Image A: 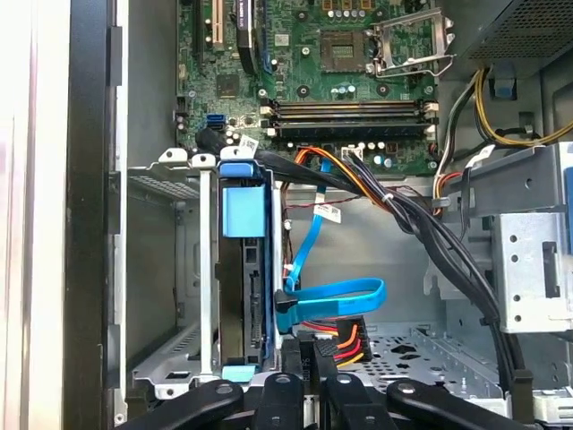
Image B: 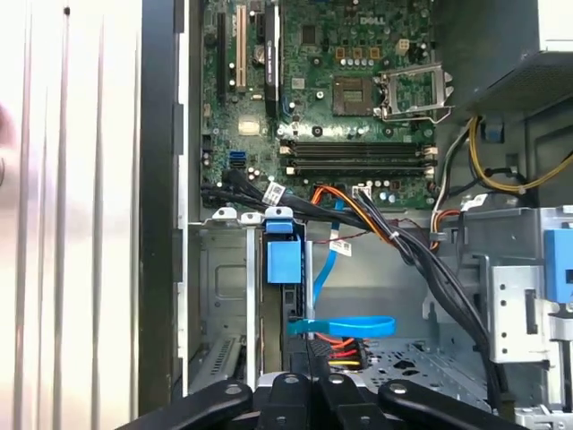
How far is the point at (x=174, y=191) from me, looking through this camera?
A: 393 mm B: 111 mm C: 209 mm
C

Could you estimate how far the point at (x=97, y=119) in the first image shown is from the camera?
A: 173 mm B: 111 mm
A

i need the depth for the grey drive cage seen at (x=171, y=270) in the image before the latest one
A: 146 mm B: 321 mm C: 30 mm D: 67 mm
B

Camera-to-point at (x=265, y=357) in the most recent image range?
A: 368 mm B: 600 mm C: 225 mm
C

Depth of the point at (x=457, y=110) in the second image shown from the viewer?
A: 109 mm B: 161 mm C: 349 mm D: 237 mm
C

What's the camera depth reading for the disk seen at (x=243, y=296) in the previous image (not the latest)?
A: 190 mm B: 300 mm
A

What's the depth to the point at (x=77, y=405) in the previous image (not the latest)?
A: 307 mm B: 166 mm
B

